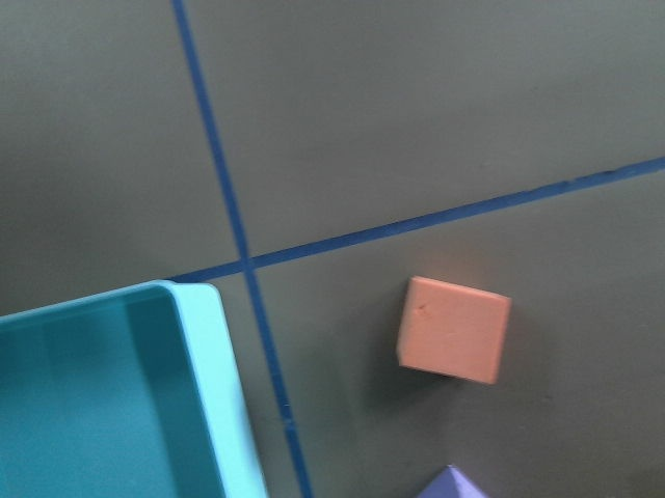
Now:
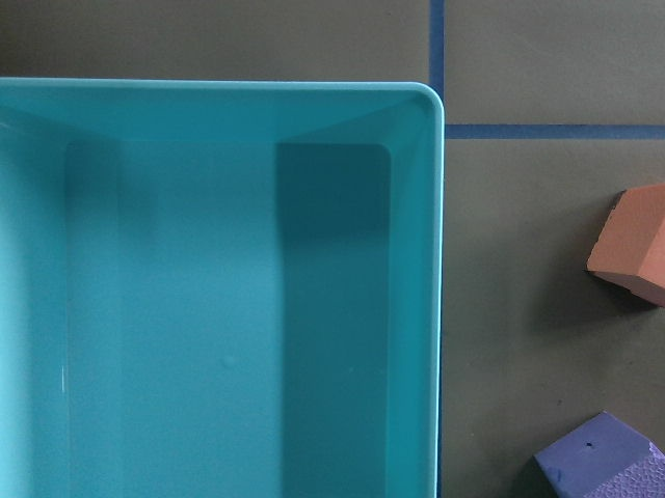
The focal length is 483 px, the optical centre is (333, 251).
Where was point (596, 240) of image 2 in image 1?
[402, 320]
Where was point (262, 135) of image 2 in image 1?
[109, 308]
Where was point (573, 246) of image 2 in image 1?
[384, 330]
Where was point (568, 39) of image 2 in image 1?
[334, 163]
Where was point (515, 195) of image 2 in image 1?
[325, 300]
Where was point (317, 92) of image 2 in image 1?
[92, 304]
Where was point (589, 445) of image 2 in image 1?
out of view
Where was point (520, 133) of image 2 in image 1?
[315, 249]
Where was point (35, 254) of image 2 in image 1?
out of view
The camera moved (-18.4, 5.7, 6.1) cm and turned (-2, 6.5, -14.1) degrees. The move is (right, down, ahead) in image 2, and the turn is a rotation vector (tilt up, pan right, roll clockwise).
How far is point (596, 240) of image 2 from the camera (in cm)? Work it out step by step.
Match in image 1: (402, 320)
Lens distortion: small
Corrected for the turn = (402, 320) rotated by (2, -6.5, 14.1) degrees = (331, 310)
Shift in x = 331 - 596 = -265 px
Pixels from centre = 331 - 333 = -2 px
Depth = (focal length * move right - pixels from centre * move ahead) / shift = (483 * (-18.4) - (-2) * 6.1) / (-265) = (-8887.2 - (-12.2)) / (-265) = -8875 / (-265) = 33.5 cm
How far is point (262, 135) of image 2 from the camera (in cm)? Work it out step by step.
Match in image 1: (109, 308)
Lens distortion: small
Corrected for the turn = (109, 308) rotated by (2, -6.5, 14.1) degrees = (34, 228)
Shift in x = 34 - 262 = -228 px
Pixels from centre = 34 - 333 = -299 px
Depth = (focal length * move right - pixels from centre * move ahead) / shift = (483 * (-18.4) - (-299) * 6.1) / (-228) = (-8887.2 - (-1823.9)) / (-228) = -7063.3 / (-228) = 31.0 cm
